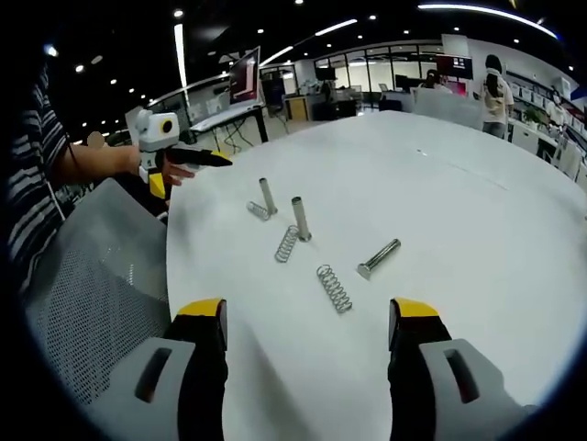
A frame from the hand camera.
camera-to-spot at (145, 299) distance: 7.5in.
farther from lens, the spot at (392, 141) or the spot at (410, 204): The spot at (392, 141).
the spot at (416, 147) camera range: 17.5in.
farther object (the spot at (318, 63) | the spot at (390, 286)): The spot at (318, 63).
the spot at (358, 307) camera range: 6.2in.
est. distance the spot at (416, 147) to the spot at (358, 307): 18.9in.
